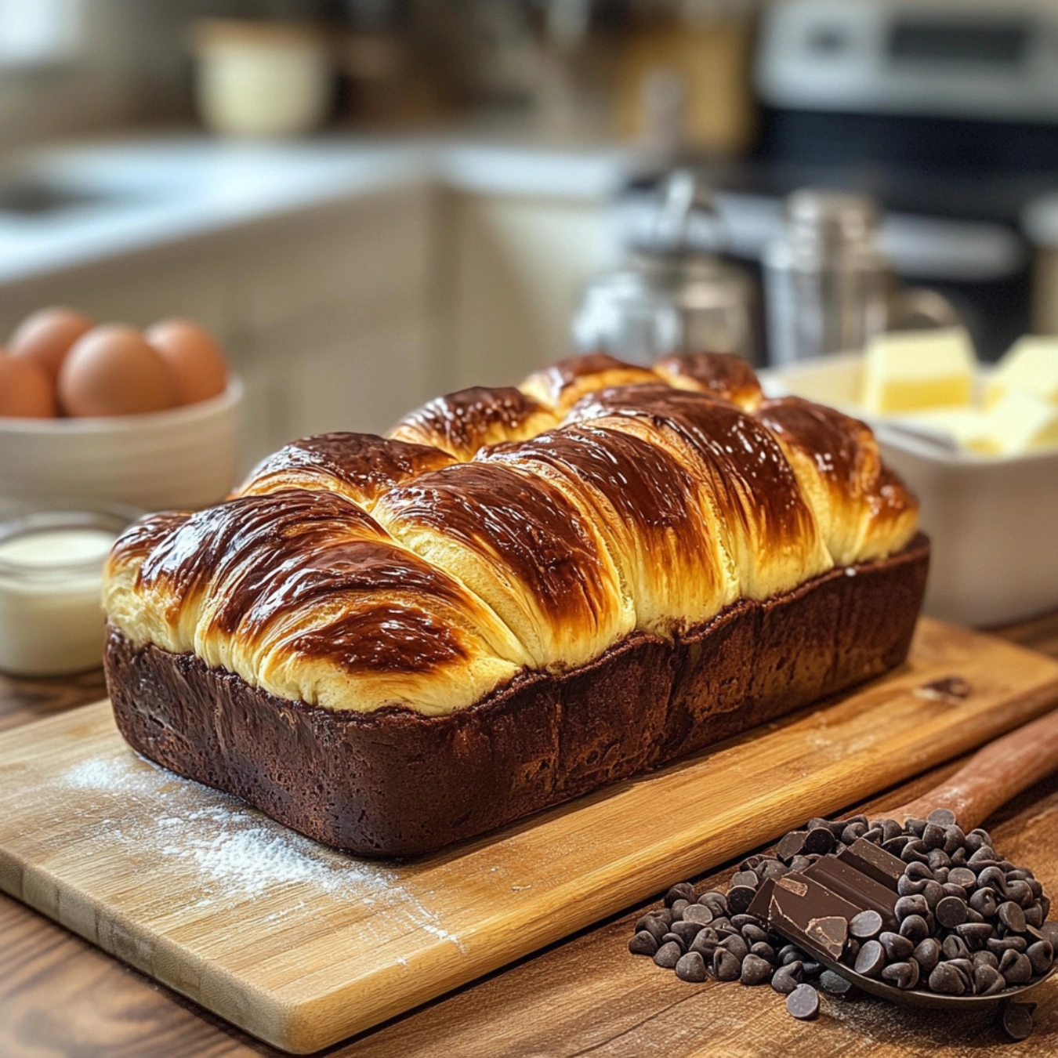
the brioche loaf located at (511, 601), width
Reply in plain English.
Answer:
The width of the brioche loaf located at (511, 601) is 13.2 cm.
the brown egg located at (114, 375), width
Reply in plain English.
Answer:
The width of the brown egg located at (114, 375) is 4.6 cm.
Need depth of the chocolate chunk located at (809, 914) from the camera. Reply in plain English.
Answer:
Seen from the camera, the chocolate chunk located at (809, 914) lies at a depth of 64.7 cm.
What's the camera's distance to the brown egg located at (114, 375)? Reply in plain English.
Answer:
Looking through the camera, the brown egg located at (114, 375) is about 93.2 cm away.
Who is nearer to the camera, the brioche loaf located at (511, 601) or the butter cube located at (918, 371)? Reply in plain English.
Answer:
For the brioche loaf located at (511, 601) versus the butter cube located at (918, 371), closer to the camera is the brioche loaf.
